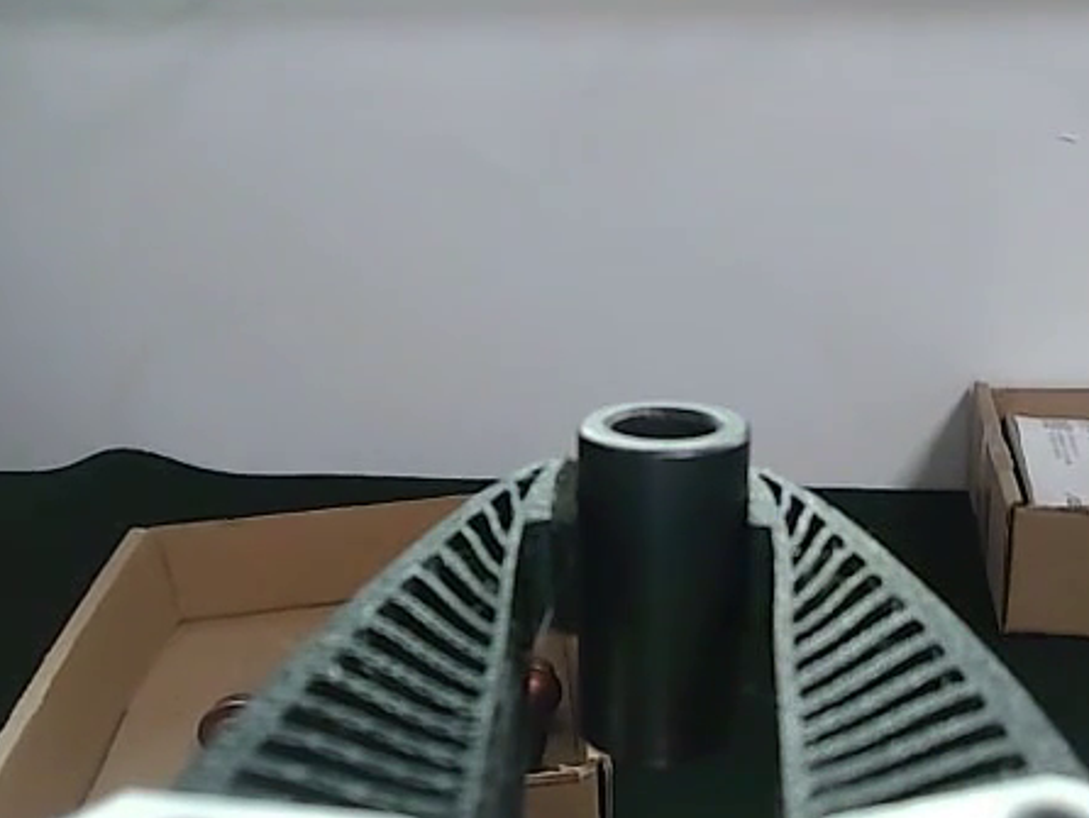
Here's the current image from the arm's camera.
The estimated length of the dark cylindrical sleeve at <660, 579> is 4.1cm.
The dark cylindrical sleeve at <660, 579> has a depth from the camera of 12.0cm.
Side to side, the width of the dark cylindrical sleeve at <660, 579> is about 1.8cm.
